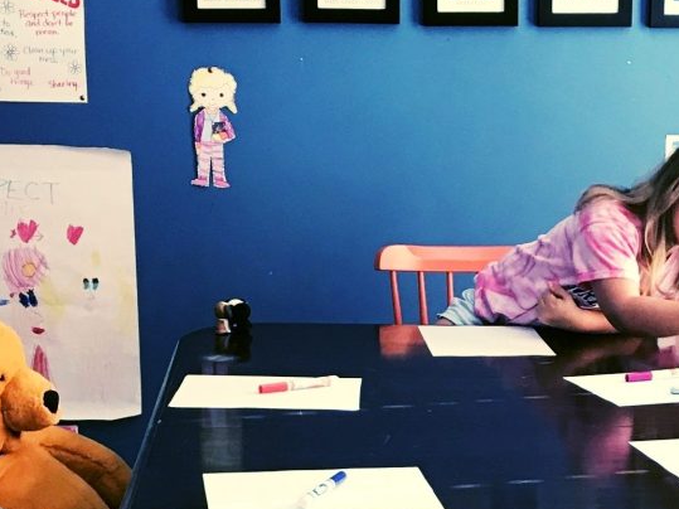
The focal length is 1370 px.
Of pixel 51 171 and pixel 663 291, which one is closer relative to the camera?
pixel 663 291

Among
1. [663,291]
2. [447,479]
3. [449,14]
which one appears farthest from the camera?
[449,14]

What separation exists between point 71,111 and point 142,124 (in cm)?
17

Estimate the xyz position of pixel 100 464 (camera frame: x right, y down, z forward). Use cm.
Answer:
(-42, 37, 245)

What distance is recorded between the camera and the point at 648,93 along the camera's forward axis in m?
3.28

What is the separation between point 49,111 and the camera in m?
3.32

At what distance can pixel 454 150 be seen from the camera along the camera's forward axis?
3.32m

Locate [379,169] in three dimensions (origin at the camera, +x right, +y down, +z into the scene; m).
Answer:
(0.10, -0.21, 3.33)

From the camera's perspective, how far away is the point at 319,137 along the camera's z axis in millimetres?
3318

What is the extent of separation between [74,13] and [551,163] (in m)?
1.19

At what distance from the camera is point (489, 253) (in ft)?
9.60

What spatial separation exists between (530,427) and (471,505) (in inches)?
13.1

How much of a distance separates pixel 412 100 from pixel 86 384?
1070mm

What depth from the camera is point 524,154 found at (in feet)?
10.9

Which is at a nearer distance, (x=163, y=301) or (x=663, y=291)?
(x=663, y=291)

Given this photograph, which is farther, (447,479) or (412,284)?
(412,284)

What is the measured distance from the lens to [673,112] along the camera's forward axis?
10.8 feet

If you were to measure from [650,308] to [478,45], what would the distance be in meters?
1.01

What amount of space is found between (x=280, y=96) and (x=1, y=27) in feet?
2.20

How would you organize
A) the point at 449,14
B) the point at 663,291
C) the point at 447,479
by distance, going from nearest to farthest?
1. the point at 447,479
2. the point at 663,291
3. the point at 449,14

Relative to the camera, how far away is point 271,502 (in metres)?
1.71

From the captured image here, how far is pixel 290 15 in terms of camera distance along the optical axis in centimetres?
328

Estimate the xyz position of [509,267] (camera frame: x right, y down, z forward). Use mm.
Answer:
(348, 27, 2798)
